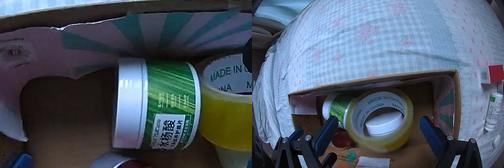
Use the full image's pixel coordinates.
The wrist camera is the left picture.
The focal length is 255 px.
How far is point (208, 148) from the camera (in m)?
0.229
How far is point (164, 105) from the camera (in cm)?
16.8
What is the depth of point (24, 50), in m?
0.157
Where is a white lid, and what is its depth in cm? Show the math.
Location: (130, 104)
Opposite edges: (127, 148), (134, 59)
Span in pixels = √((134 - 127)² + (148 - 59)²) = 89 px
Real span ≈ 6.3 cm
Depth = focal length × real span / span in pixels = 255 × 6.3 / 89 = 18.1 cm
